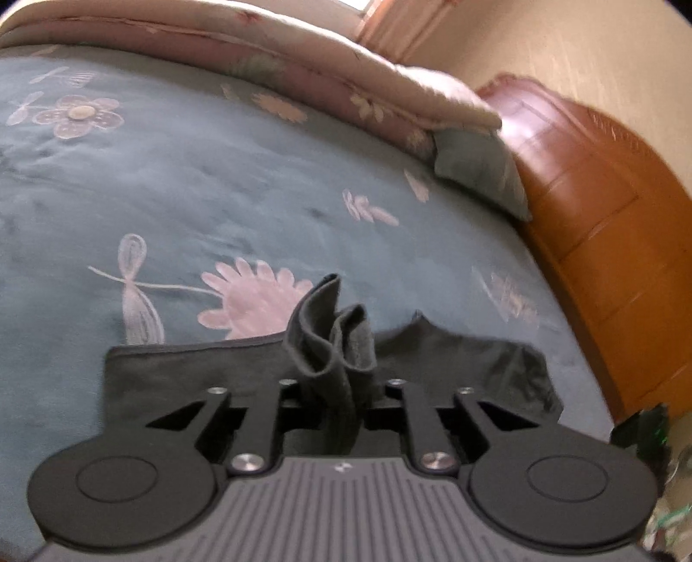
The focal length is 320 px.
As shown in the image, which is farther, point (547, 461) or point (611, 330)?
point (611, 330)

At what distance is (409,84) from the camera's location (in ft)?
2.70

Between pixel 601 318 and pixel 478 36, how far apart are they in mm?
2167

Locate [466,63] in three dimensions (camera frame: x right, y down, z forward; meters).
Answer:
(0.873, -1.602, 1.720)

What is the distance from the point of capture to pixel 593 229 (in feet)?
2.60

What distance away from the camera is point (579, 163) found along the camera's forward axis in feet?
2.89

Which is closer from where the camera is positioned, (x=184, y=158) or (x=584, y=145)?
(x=184, y=158)

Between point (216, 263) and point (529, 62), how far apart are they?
194.7 cm

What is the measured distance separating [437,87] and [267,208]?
0.84 m

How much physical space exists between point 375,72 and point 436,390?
865 millimetres

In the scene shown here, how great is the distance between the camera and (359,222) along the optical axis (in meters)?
0.51

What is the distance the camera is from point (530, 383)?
1.498 feet

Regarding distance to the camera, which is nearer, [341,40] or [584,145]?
[341,40]

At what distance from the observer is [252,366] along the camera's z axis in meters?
0.25

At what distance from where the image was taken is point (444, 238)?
0.65 metres

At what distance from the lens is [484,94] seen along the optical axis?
55.20 inches

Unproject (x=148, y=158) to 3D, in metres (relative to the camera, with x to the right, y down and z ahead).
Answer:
(-0.265, -0.183, 0.357)

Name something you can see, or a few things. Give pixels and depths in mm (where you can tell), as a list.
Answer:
- bed cover [195,182]: 376 mm
- dark garment [329,346]
- headboard [606,208]: 763 mm
